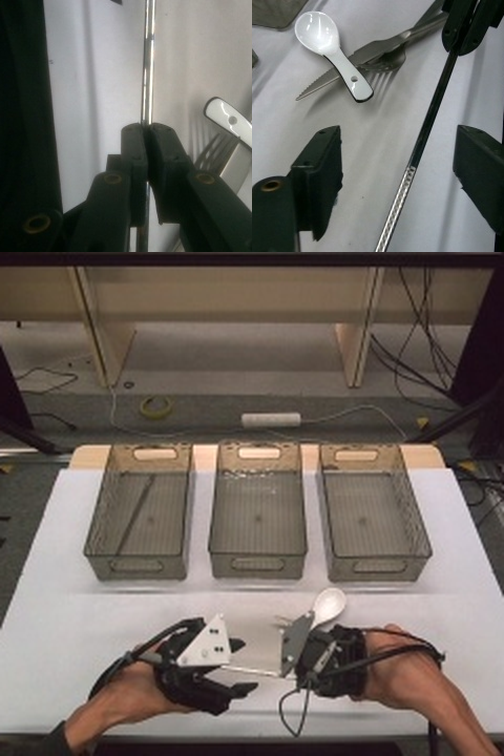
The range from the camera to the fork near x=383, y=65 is 217mm.
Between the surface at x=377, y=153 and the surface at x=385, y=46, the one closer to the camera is the surface at x=377, y=153.
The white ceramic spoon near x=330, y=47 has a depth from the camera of 225mm.
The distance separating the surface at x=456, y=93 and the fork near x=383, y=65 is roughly 72mm.
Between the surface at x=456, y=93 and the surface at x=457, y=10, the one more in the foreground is the surface at x=457, y=10.
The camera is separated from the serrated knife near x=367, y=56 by 213mm.
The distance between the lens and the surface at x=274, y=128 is 199mm.
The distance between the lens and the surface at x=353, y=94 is 185mm.
